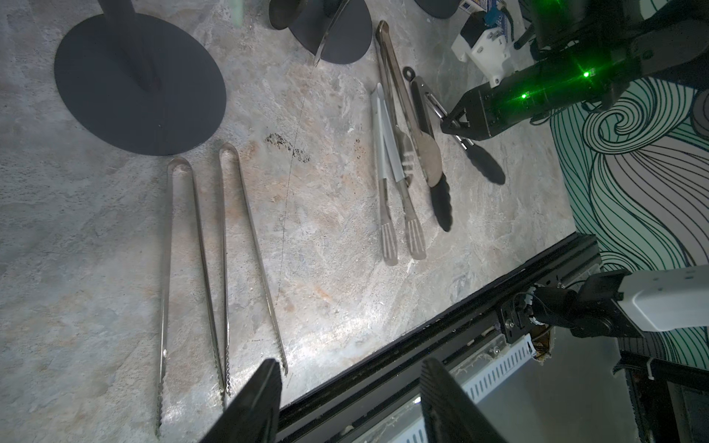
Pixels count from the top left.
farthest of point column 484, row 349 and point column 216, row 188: point column 484, row 349
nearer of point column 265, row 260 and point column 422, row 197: point column 265, row 260
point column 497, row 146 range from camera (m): 0.497
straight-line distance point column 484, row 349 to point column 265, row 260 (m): 0.383
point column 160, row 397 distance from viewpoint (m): 0.238
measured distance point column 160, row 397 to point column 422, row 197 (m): 0.393
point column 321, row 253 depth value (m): 0.321
